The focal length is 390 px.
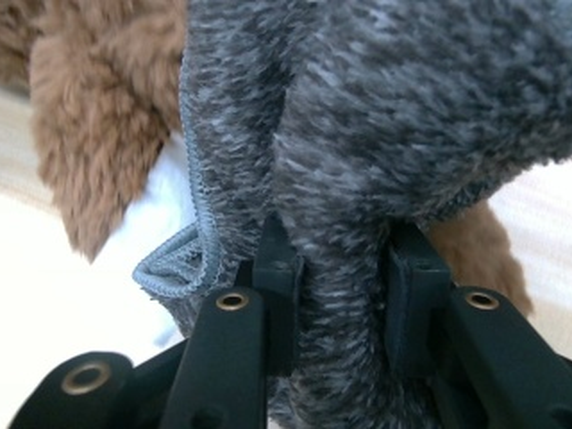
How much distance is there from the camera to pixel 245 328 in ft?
0.209

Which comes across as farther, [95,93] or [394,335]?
[95,93]

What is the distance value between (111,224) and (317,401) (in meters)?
0.089

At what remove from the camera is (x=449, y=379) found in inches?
2.68

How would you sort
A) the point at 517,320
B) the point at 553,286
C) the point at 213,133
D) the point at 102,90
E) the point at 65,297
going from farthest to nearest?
the point at 65,297 > the point at 553,286 > the point at 102,90 > the point at 213,133 > the point at 517,320

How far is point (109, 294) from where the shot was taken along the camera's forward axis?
0.578 feet

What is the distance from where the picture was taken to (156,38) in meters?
0.098

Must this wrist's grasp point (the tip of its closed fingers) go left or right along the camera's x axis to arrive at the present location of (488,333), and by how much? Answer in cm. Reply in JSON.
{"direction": "right", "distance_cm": 1.9}

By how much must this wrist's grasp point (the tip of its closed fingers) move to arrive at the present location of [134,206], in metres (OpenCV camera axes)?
(-0.064, -0.009, 0.021)

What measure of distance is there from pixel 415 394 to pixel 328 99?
6.7 centimetres

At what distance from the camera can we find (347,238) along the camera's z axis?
0.260 ft

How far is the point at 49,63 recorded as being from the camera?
0.128 metres

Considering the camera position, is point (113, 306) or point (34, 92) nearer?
point (34, 92)

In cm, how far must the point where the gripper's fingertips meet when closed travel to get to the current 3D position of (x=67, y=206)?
9.1

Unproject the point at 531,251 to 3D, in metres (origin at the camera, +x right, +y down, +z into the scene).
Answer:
(0.105, 0.016, 0.160)

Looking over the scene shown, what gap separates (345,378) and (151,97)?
99mm

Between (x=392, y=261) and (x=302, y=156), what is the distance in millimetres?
28

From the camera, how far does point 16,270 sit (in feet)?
0.606

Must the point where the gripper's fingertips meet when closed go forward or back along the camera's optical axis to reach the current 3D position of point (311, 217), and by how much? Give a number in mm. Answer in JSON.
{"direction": "back", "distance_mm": 32}

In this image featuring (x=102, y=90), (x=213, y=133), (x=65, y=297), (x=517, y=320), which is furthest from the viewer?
(x=65, y=297)

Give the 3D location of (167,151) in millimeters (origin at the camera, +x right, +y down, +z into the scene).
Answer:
(-38, -20, 127)

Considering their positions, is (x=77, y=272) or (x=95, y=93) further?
(x=77, y=272)

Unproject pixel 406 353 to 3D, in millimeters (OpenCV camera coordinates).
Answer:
(24, 28, 78)

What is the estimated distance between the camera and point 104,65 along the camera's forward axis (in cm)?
12.2

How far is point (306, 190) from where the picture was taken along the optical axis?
7.9 centimetres

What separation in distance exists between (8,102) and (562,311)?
286 millimetres

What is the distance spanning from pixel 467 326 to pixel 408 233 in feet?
0.092
